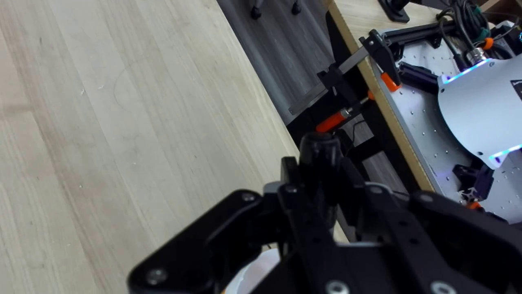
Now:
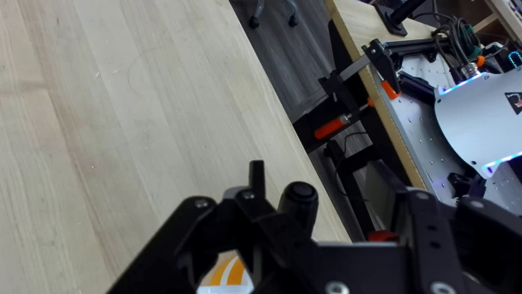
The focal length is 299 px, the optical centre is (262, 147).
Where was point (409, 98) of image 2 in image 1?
[411, 89]
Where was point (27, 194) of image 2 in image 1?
[16, 219]
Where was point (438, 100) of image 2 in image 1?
[441, 90]
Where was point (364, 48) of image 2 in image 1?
[362, 40]
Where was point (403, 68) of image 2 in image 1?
[404, 58]
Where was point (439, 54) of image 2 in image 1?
[443, 40]
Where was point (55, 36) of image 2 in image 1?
[38, 56]
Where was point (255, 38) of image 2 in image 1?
[258, 29]
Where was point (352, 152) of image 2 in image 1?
[361, 141]
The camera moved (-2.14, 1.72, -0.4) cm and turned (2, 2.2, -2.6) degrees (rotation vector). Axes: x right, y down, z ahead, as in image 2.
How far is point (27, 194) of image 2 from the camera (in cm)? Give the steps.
Match in image 1: (16, 219)
Lens distortion: small
With the camera's turn undone = (16, 219) rotated by (-2, -2.2, 2.6) degrees = (-10, 221)
Shift in x = -10 - 27 = -37 px
Pixels from centre = -10 - 262 = -272 px
Depth = (focal length * move right - pixels from centre * move ahead) / shift = (299 * (-2.14) - (-272) * (-0.4)) / (-37) = (-639.86 - 108.8) / (-37) = -748.66 / (-37) = 20.2 cm
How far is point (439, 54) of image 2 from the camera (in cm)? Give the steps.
Match in image 1: (443, 40)
Lens distortion: small
With the camera's turn undone = (443, 40) rotated by (-2, -2.2, 2.6) degrees = (430, 62)
Shift in x = 430 - 439 = -9 px, too small to triangulate
Estimated depth ~ 74.3 cm
